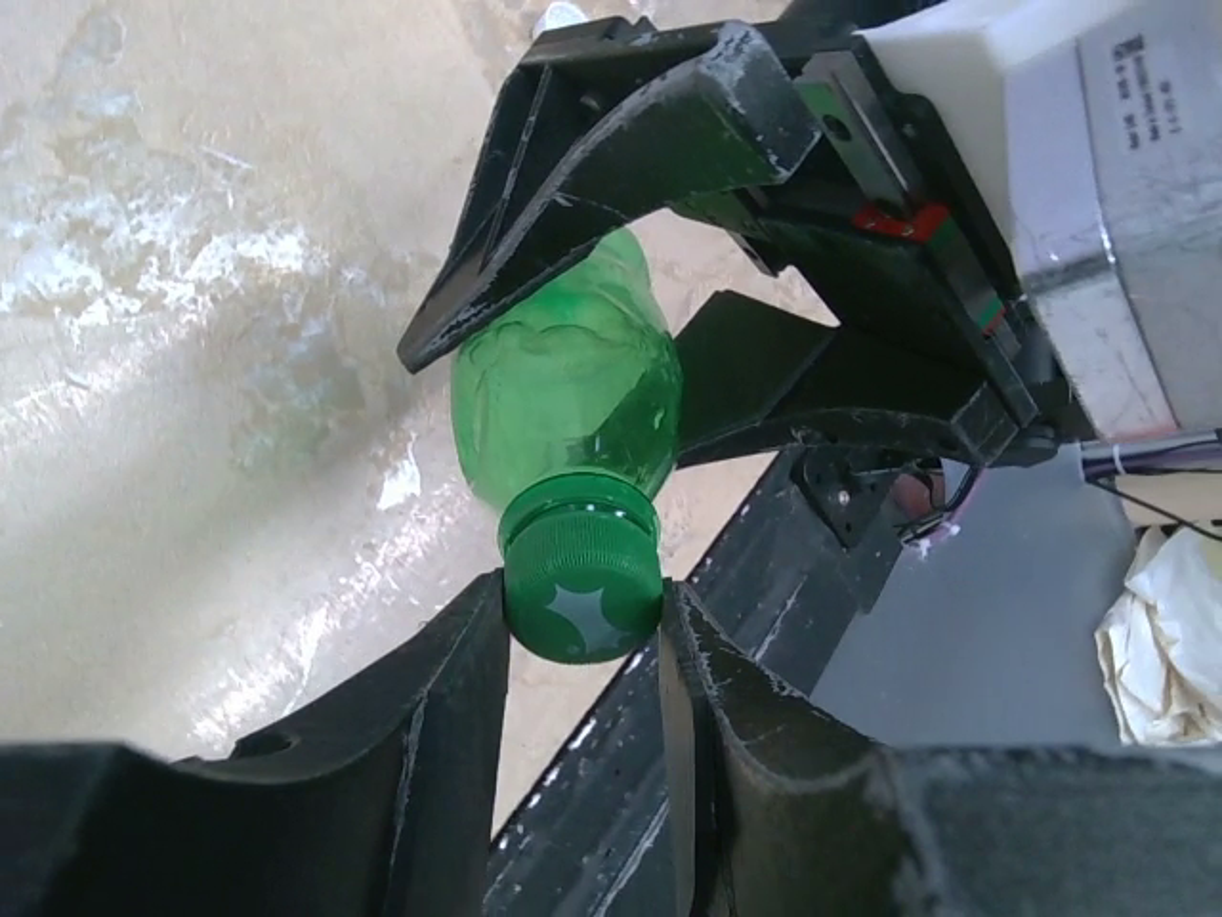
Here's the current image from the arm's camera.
**What is the 3D position of the green bottle relative to the camera, given as x, y, z in centimeters with axes x right, y down, z forward?**
(-1.3, -1.6, 16.4)

